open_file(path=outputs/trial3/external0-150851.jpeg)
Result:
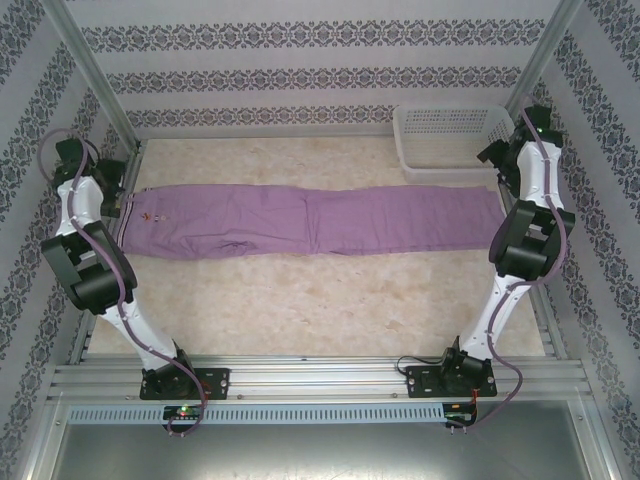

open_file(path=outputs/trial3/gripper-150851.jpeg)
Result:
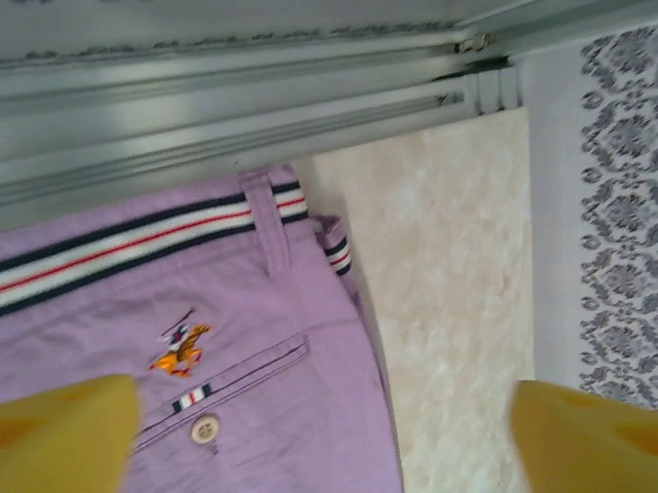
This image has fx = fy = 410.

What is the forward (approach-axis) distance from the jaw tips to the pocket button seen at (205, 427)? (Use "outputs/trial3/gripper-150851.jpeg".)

8.0 cm.

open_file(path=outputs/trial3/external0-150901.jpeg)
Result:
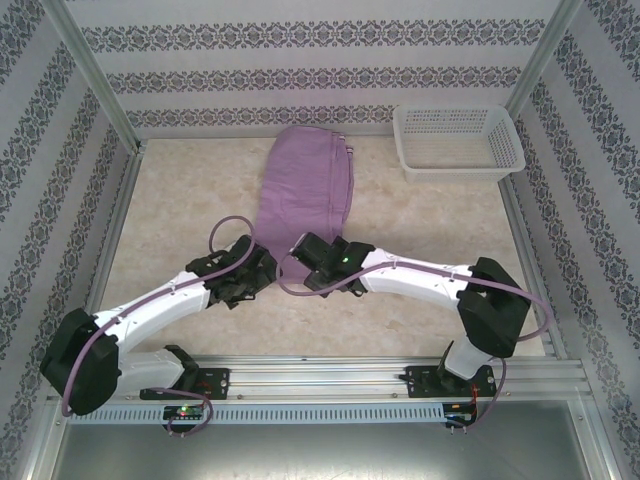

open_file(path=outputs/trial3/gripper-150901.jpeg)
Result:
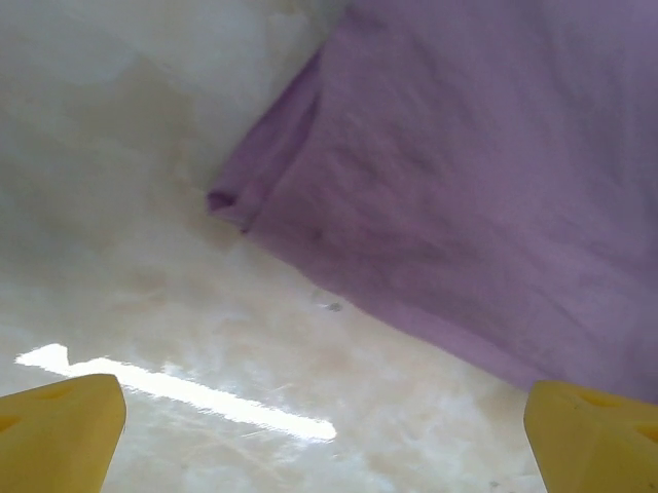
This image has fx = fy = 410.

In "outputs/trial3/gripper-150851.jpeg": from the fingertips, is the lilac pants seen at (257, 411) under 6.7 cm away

No.

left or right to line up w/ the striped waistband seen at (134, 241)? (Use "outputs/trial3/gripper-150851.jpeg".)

Left.

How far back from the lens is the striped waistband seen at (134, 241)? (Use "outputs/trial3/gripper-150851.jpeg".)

17.0 cm.

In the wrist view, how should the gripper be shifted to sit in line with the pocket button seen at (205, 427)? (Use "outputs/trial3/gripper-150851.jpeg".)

Left 6.3 cm; down 10.6 cm.

